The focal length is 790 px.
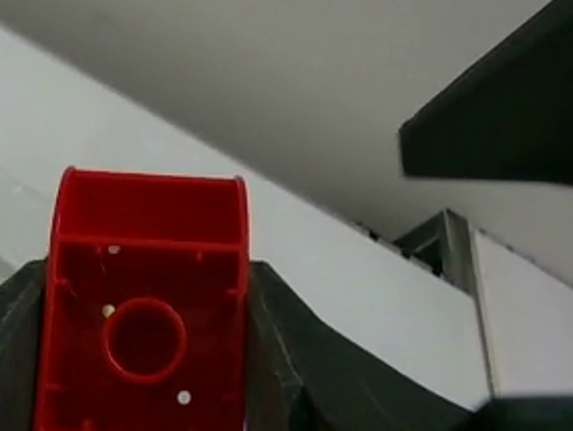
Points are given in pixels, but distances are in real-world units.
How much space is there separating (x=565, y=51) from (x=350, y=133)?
1.178 feet

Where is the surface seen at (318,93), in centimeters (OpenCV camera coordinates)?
(1.8, -7.3, 47.8)

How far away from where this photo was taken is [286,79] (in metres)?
0.47

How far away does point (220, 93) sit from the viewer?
47.6cm

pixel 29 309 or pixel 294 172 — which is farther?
pixel 294 172

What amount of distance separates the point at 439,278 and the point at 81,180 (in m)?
0.42

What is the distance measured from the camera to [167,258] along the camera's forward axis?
0.13 meters

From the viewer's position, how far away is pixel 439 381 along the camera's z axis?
47.6cm

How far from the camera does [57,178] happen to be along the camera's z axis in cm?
35.9

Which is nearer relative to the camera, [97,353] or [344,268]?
[97,353]

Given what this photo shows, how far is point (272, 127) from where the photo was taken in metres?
0.50

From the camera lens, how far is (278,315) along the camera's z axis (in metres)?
0.11

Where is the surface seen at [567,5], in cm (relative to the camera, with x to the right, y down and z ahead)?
(4.9, -3.7, 14.4)

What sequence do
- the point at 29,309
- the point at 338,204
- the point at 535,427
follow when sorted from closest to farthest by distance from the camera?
the point at 535,427, the point at 29,309, the point at 338,204

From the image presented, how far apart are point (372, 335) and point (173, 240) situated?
1.101 feet

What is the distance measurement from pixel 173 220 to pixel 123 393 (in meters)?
0.03

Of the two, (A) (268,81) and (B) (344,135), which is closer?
(A) (268,81)

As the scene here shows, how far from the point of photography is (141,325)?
0.13 meters

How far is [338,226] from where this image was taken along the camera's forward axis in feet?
1.62

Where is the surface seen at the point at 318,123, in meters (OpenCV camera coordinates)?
(0.019, -0.057, 0.496)

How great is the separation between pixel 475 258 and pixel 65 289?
471 millimetres

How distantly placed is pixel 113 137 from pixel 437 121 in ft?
0.87

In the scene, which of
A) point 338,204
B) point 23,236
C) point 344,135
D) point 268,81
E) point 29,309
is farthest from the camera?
point 338,204
